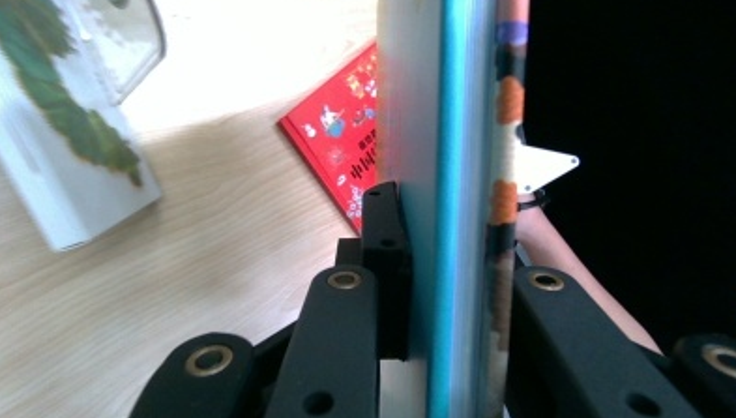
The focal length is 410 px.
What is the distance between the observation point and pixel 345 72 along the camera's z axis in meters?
0.43

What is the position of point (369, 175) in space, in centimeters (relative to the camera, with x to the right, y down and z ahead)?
(0.2, -3.7, 44.9)

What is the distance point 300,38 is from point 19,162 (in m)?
0.28

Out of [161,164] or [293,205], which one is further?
[293,205]

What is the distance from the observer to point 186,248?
33.7 cm

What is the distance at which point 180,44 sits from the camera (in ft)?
1.10

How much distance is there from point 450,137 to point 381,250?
1.24 inches

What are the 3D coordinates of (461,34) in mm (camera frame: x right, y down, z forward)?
(14, -25, 58)

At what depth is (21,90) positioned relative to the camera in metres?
0.19

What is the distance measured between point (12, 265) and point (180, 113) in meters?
0.15

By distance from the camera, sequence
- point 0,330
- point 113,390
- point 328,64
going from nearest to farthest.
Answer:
point 0,330 → point 113,390 → point 328,64

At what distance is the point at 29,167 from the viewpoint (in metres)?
0.18

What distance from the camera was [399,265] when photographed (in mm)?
84

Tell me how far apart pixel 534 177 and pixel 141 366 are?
377 millimetres

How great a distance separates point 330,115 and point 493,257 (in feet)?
1.23

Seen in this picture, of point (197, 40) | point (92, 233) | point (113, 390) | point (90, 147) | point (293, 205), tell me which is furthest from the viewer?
point (293, 205)

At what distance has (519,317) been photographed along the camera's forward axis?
70mm

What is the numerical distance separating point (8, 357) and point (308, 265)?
0.747ft

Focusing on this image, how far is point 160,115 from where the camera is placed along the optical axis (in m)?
0.33

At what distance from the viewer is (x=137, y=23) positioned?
208 mm

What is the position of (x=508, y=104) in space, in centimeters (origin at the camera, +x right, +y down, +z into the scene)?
(2.0, -1.5, 5.8)

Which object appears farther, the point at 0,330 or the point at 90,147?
the point at 0,330

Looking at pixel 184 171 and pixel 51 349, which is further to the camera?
pixel 184 171
